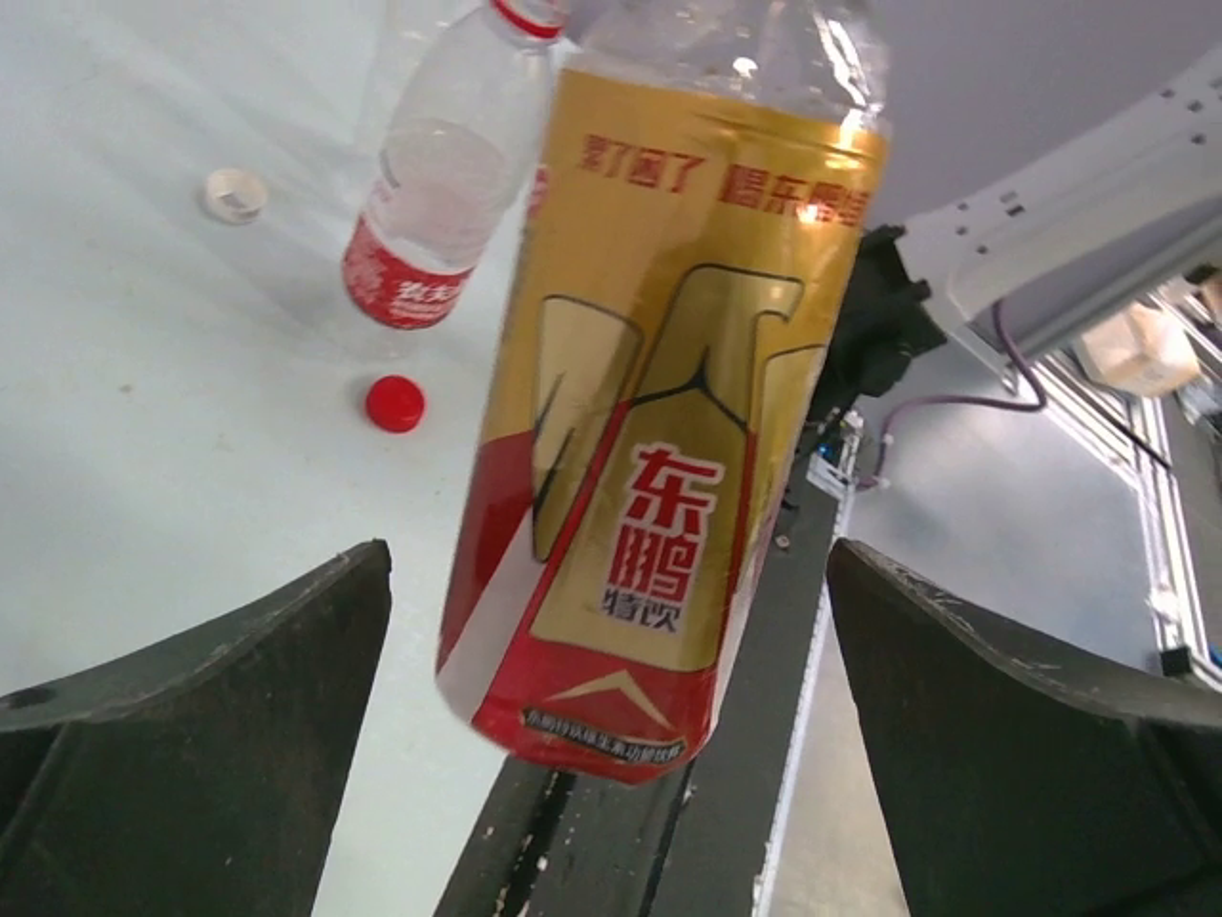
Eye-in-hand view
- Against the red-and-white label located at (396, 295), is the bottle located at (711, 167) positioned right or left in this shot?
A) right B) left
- A)
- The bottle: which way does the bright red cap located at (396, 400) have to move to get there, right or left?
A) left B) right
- B)
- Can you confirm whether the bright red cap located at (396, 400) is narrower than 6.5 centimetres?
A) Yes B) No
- A)
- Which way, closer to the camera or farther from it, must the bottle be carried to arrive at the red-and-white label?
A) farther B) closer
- A)
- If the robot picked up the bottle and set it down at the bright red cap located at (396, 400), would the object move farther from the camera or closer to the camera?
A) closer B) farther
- B)
